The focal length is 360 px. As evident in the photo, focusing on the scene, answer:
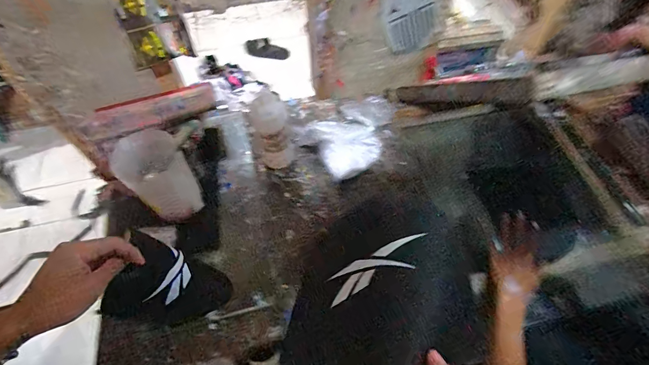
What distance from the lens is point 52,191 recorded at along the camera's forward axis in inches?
61.69

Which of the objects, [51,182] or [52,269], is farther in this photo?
[51,182]

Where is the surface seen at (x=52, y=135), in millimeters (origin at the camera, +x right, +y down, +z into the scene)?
(-1287, -222, 1679)

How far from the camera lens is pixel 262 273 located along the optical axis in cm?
80.0

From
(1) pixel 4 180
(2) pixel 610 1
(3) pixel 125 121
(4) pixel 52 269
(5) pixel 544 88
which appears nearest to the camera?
(4) pixel 52 269

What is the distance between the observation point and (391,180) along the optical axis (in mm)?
890

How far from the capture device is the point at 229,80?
123.2 cm

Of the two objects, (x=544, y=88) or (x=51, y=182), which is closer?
(x=544, y=88)

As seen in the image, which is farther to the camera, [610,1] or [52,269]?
[610,1]

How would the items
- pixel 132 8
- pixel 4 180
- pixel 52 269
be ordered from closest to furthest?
pixel 52 269
pixel 132 8
pixel 4 180

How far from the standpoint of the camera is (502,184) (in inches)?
41.60

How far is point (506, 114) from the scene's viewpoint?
3.495 feet

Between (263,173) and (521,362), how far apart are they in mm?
685

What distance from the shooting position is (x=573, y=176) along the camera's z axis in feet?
3.190

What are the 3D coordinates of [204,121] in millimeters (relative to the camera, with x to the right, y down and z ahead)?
(-338, -171, 1000)

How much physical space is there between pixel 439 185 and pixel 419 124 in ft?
0.675

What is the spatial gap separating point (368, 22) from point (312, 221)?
535 millimetres

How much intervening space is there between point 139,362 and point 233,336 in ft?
0.633

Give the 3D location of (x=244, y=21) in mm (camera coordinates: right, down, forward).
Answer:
(-462, -929, 2048)

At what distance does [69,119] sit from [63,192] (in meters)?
0.785

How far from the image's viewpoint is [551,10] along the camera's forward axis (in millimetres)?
1095

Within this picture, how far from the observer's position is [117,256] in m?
0.409

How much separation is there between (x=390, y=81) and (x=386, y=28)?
0.222 metres
